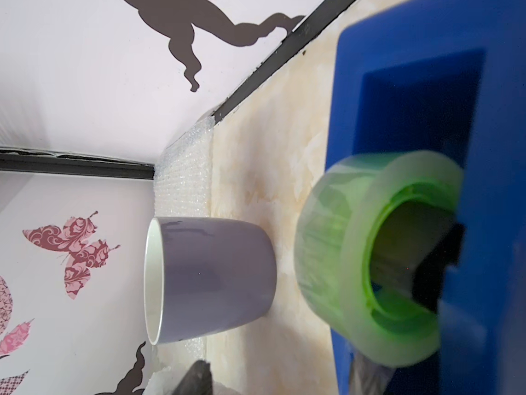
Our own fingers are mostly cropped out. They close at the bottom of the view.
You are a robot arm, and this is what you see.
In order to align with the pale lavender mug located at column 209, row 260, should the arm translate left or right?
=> Left.
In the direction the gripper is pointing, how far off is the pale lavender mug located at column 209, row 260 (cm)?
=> Approx. 11.3 cm.
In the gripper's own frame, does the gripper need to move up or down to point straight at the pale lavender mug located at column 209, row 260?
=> Down.
